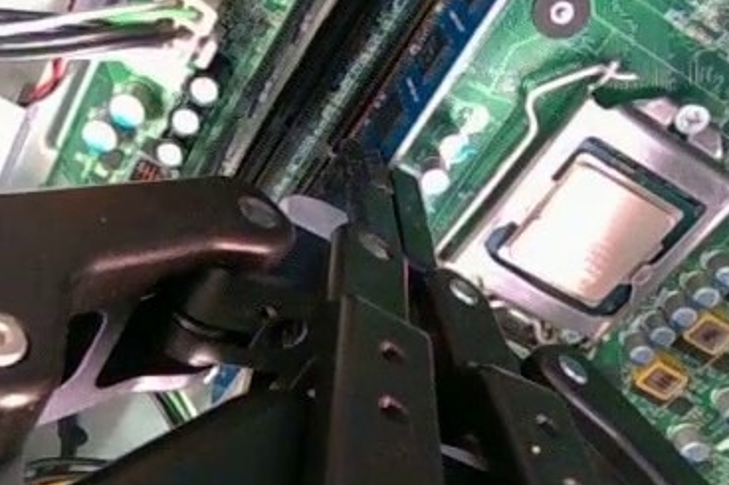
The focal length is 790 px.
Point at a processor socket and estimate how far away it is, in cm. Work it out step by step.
Position in the image: (621, 198)
Opposite edges: (507, 303), (674, 136)
Span in pixels = sqrt((674 - 507)^2 + (303 - 136)^2) = 236 px
Actual span ≈ 5.5 cm
Depth = focal length * actual span / span in pixels = 790 * 5.5 / 236 = 18.4 cm
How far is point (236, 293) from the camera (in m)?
0.112
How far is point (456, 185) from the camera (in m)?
0.185
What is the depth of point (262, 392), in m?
0.089
